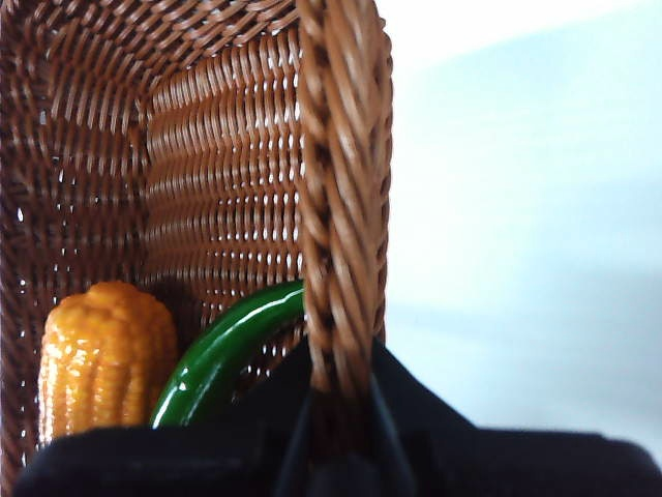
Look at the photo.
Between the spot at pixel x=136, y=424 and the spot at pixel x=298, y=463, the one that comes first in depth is the spot at pixel x=298, y=463.
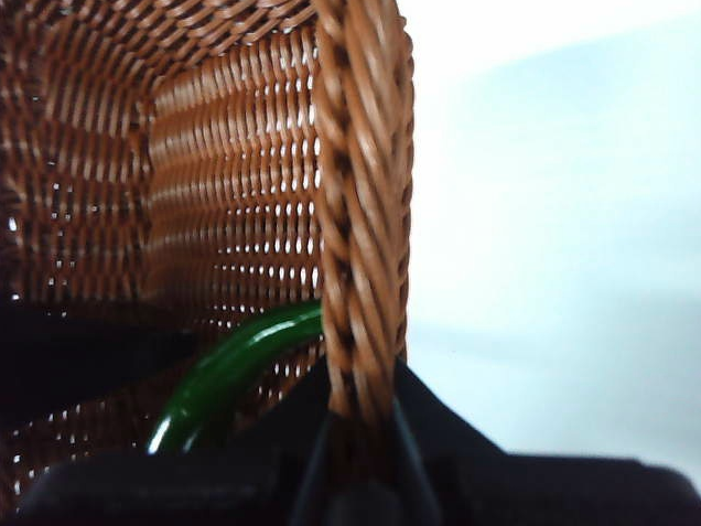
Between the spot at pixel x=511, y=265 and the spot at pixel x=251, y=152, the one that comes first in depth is the spot at pixel x=251, y=152.
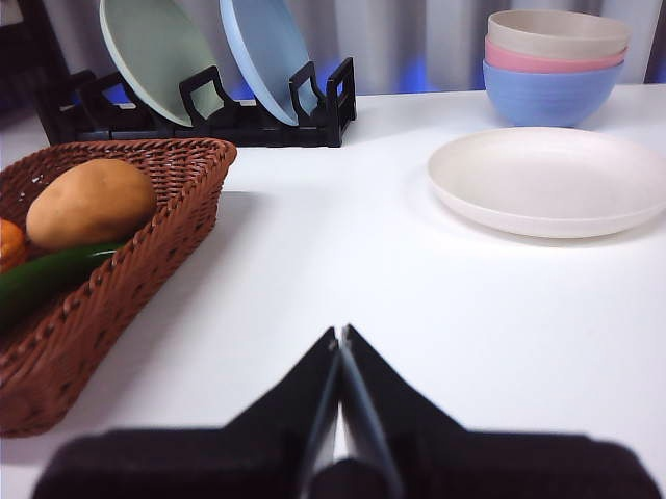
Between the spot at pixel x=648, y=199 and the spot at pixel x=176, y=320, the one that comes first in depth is the spot at pixel x=176, y=320.
